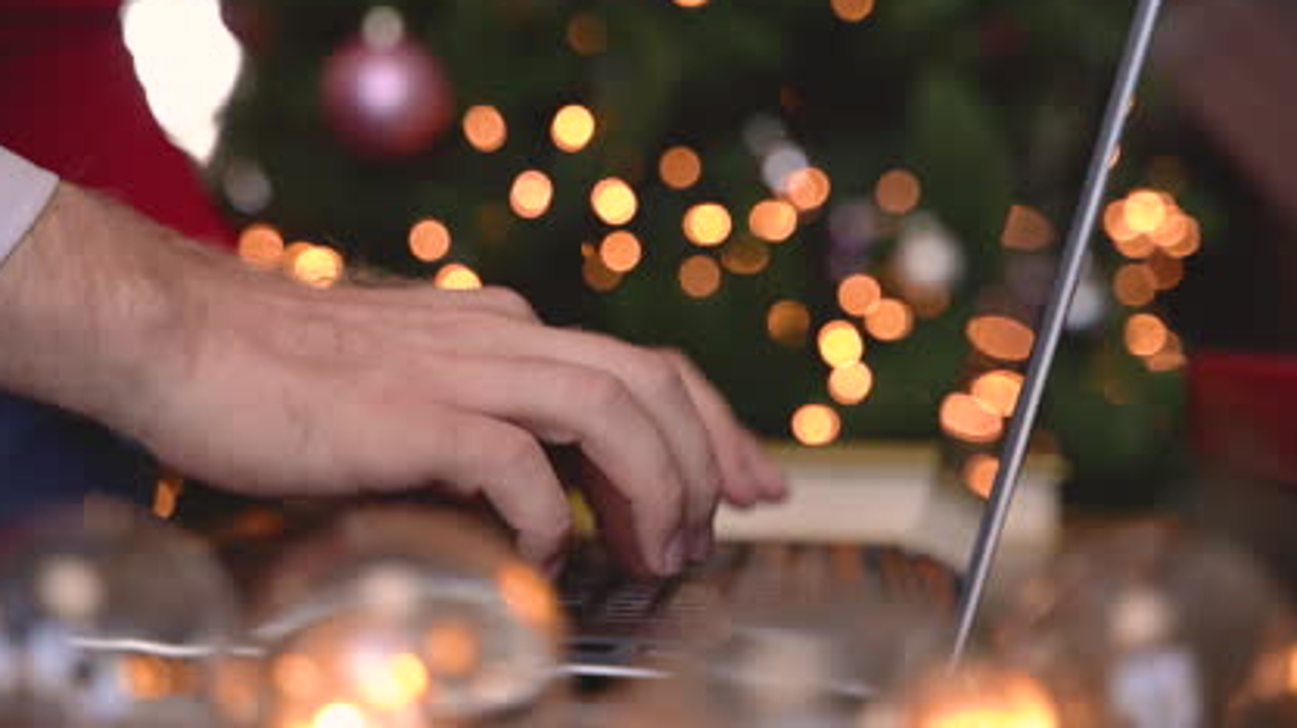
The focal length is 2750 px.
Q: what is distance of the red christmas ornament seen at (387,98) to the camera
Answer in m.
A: about 1.20 meters
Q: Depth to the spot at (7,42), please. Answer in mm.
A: about 638 millimeters
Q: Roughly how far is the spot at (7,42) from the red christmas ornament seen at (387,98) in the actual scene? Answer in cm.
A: about 57 centimeters
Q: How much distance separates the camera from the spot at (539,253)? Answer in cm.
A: about 126 centimeters
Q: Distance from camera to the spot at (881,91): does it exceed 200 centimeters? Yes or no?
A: no
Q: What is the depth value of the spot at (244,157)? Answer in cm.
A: about 131 centimeters
